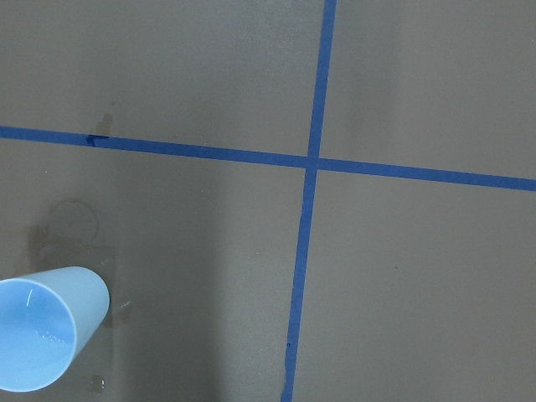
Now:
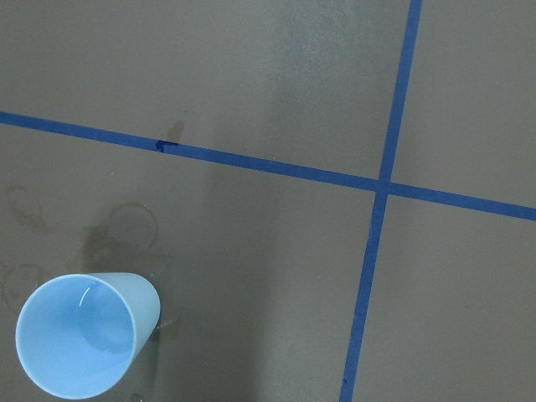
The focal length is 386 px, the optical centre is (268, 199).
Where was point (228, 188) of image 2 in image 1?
[163, 176]
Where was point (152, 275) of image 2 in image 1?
[98, 266]
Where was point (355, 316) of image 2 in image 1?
[294, 286]
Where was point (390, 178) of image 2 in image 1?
[318, 154]
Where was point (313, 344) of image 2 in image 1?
[258, 315]
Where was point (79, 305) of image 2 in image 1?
[27, 304]
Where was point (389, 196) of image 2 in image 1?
[319, 171]
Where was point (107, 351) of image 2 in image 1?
[62, 341]
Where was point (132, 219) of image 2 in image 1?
[72, 215]
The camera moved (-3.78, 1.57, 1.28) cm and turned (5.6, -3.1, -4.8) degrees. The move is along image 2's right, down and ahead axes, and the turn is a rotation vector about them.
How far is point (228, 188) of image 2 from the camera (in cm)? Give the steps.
In image 1: (163, 176)
Lens distortion: small
Without the rotation = (163, 176) rotated by (-5.6, 3.1, 4.8) degrees = (186, 206)
Shift in x = 186 − 228 = -42 px
Pixels from centre = 186 − 268 = -82 px
Depth = (focal length × move right − pixels from centre × move ahead) ÷ shift = (386 × (-3.78) − (-82) × 1.28) ÷ (-42) = (-1459.08 − (-104.96)) ÷ (-42) = -1354.12 ÷ (-42) = 32.2 cm
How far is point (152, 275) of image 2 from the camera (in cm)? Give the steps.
In image 1: (98, 266)
Lens distortion: small
Without the rotation = (98, 266) rotated by (-5.6, 3.1, 4.8) degrees = (113, 290)
Shift in x = 113 − 152 = -39 px
Pixels from centre = 113 − 268 = -155 px
Depth = (focal length × move right − pixels from centre × move ahead) ÷ shift = (386 × (-3.78) − (-155) × 1.28) ÷ (-39) = (-1459.08 − (-198.4)) ÷ (-39) = -1260.68 ÷ (-39) = 32.3 cm
